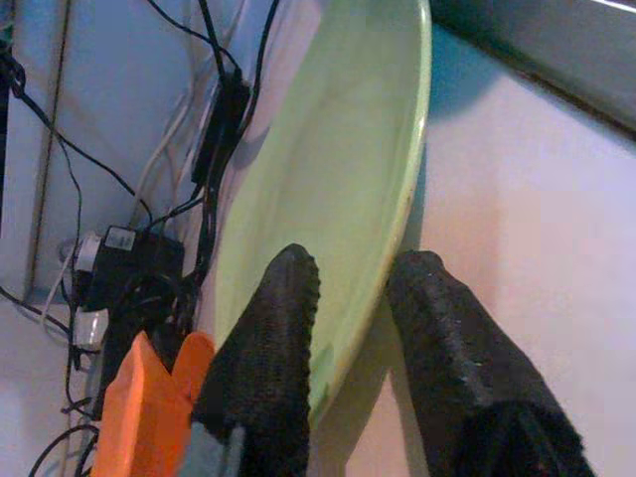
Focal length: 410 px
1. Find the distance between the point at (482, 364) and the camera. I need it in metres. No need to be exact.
0.06 m
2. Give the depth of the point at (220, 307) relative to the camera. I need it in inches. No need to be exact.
11 in
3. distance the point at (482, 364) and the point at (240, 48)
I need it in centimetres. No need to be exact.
49 cm
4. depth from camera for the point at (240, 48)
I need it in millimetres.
465 mm
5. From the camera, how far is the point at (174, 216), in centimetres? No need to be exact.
55 cm
